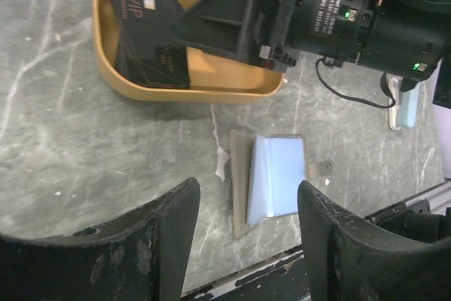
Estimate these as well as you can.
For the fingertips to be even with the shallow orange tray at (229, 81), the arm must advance 183 mm.
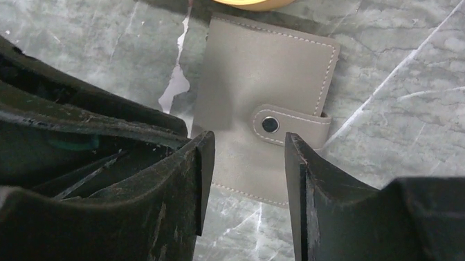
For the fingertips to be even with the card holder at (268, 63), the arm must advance 44 mm.
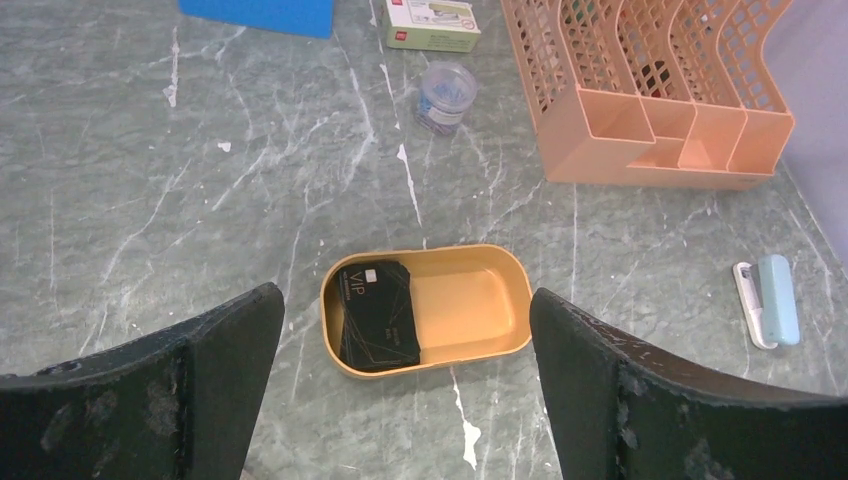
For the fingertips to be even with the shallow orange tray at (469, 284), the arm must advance 157 mm.
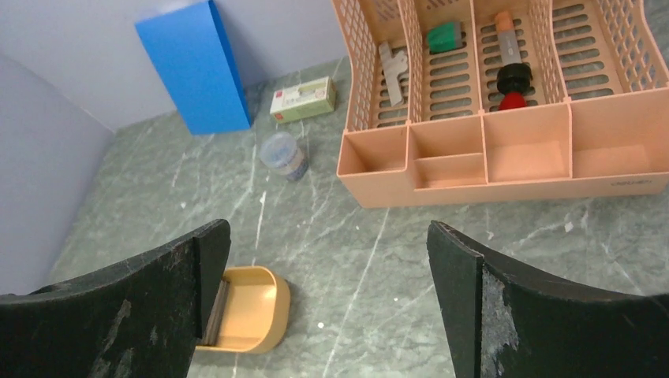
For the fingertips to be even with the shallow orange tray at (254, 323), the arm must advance 70 mm.
